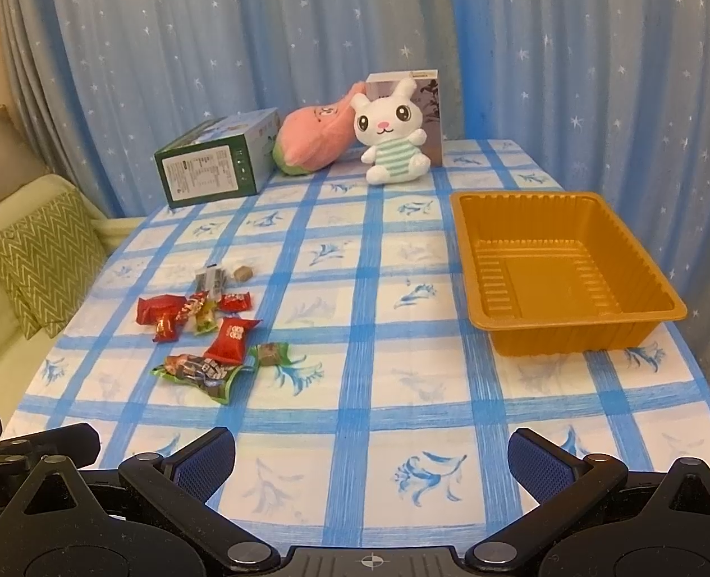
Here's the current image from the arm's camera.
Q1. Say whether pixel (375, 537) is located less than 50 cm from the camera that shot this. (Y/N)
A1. Y.

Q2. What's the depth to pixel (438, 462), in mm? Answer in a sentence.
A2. Relative to the camera, pixel (438, 462) sits at a depth of 307 mm.

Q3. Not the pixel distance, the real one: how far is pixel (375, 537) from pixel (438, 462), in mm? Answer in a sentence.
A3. From pixel (375, 537) to pixel (438, 462) it is 80 mm.

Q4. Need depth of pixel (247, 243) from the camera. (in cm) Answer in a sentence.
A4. The range from the camera to pixel (247, 243) is 64.4 cm.

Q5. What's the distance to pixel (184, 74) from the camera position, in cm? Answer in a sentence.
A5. Seen from the camera, pixel (184, 74) lies at a depth of 106.5 cm.

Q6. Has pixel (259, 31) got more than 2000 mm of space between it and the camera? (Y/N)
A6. N.

